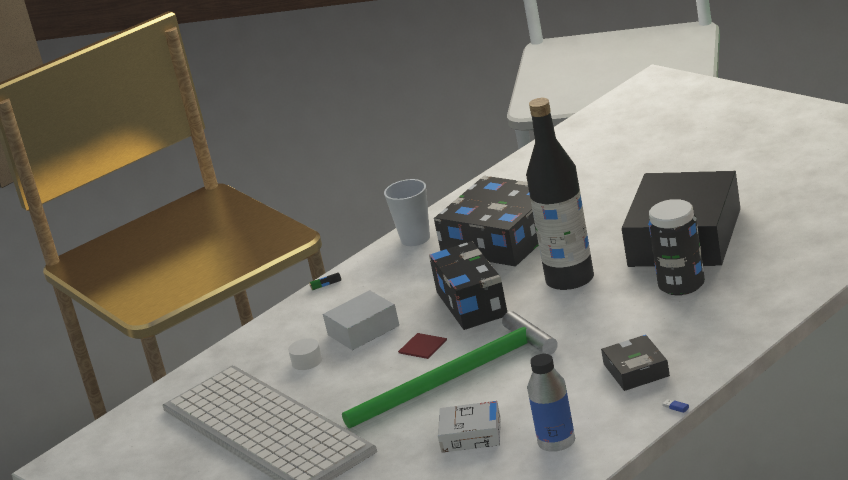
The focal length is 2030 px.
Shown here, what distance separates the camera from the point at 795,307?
9.608 feet

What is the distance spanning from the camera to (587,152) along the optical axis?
3.492 m

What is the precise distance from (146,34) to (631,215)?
52.06 inches

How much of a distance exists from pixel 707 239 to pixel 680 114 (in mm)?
547

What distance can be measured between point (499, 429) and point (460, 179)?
2.340 m

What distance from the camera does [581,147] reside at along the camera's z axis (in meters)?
3.513

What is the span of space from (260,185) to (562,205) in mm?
2335

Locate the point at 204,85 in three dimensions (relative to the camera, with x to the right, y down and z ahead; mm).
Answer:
(-643, -453, 5937)

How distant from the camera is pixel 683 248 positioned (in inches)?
117.09

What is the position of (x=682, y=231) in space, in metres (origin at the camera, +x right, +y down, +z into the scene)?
(0.378, -0.012, 2.962)

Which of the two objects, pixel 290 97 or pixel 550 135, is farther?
pixel 290 97

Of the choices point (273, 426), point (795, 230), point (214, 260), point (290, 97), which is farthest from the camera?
point (290, 97)

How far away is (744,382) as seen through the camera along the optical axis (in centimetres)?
282.0

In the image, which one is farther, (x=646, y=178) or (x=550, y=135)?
(x=646, y=178)

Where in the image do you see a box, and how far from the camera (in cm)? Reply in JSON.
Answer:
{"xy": [469, 426], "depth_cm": 276.2}

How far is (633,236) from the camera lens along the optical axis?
3090 mm

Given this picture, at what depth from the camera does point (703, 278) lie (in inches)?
119.00

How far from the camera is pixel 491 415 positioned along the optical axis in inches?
109.26

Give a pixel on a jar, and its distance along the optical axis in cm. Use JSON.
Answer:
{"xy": [676, 247], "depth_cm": 297.2}
